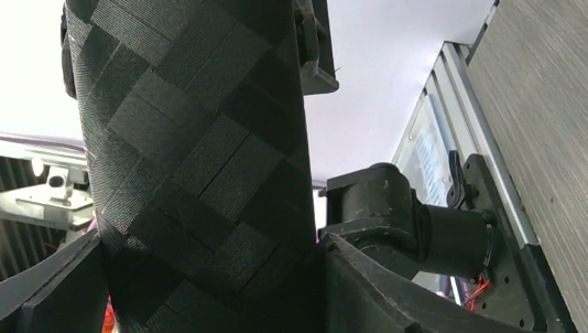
### Point (497,65) — depth?
a) 39.4 in
b) 75.3 in
c) 143.8 in
d) 20.7 in
d

### How far away from the viewer does point (458,116) sit?
a) 11.1 in
b) 16.1 in
c) 23.3 in
c

### At what distance from the camera does point (367,149) appear?
a) 301.7 in
b) 67.0 in
c) 31.6 in
d) 142.2 in
c

